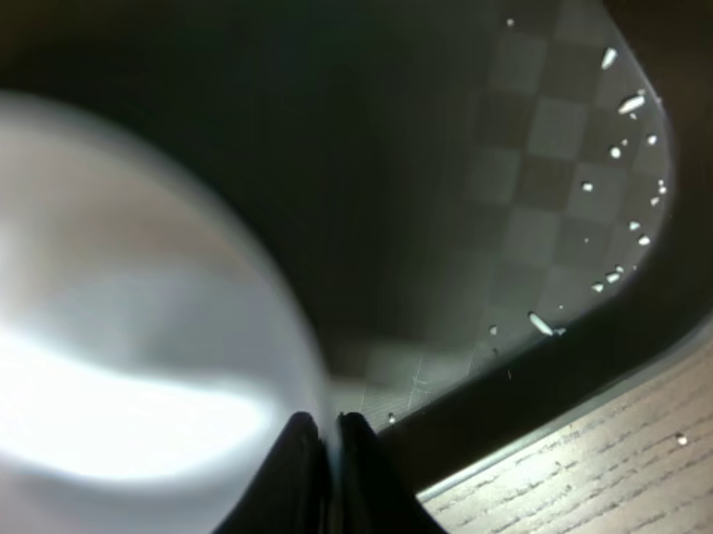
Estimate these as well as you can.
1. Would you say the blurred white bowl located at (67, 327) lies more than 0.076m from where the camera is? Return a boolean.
True
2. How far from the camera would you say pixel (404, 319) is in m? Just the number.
0.121
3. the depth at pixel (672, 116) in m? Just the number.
0.111
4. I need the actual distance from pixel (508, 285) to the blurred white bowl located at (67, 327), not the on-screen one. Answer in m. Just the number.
0.110
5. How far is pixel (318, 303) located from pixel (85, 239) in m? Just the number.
0.059
